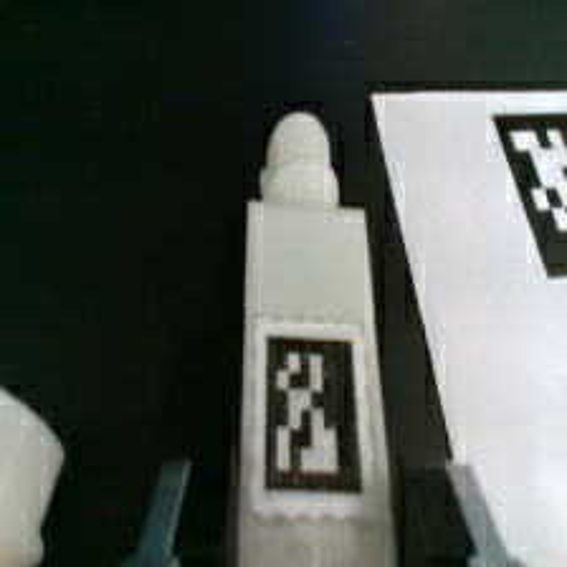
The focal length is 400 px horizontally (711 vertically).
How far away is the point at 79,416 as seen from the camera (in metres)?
0.110

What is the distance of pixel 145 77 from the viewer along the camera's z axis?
0.157 meters

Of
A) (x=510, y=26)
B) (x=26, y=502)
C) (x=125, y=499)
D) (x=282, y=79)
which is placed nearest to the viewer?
(x=26, y=502)

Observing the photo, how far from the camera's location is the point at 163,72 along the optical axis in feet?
0.522

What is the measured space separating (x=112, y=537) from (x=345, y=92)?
12.5 cm

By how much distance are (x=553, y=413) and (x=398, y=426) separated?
52mm

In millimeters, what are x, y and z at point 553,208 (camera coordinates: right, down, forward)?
(105, -16, 159)

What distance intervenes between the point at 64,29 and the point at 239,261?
0.095 m

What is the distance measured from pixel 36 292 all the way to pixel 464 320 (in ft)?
0.447

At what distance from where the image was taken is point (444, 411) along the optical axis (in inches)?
4.85

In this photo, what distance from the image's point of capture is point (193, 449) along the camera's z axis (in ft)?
0.362

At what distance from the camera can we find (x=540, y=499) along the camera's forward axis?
0.384 ft

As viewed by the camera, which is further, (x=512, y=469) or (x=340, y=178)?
(x=340, y=178)

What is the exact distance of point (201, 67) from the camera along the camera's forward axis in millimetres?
163

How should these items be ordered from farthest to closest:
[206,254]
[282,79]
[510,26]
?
[510,26], [282,79], [206,254]

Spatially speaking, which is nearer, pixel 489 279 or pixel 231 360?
pixel 231 360

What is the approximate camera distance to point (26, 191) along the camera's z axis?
0.133 meters

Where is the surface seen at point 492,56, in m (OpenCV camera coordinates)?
(0.096, -0.059, 0.188)

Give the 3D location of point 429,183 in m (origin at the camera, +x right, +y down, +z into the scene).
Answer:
(0.055, -0.021, 0.155)

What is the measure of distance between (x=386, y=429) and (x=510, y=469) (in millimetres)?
37

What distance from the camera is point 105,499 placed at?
0.103m

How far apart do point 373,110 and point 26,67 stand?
5.33 inches
